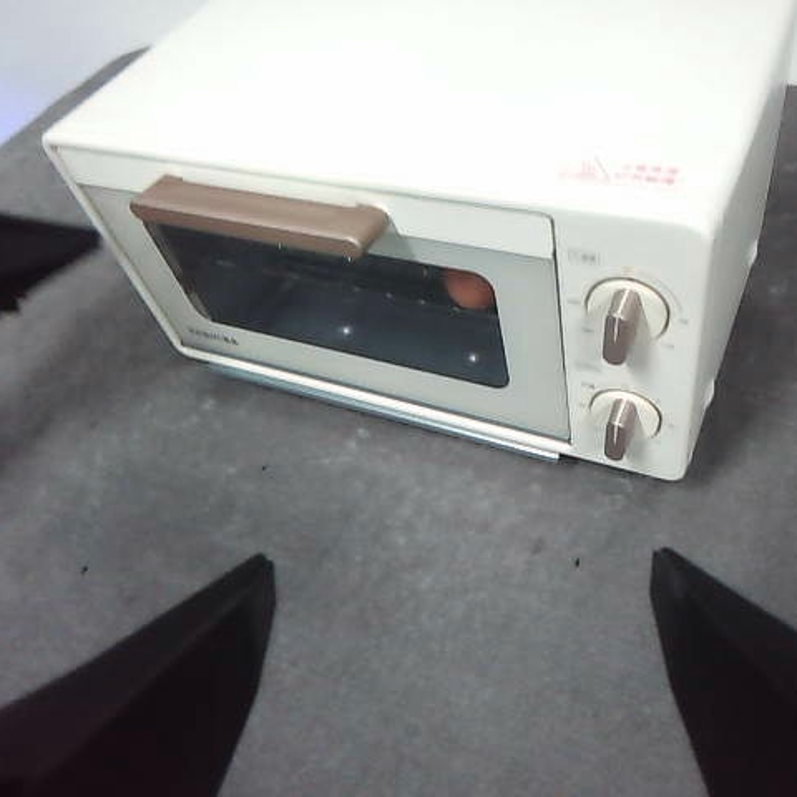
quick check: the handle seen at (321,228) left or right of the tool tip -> Left
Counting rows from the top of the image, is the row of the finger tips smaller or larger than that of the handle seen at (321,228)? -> Larger
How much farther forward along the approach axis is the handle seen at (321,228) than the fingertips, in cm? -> 23.5cm
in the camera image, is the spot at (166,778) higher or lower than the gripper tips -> Lower
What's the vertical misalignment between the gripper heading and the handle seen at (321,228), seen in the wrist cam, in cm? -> Up by 2.1cm
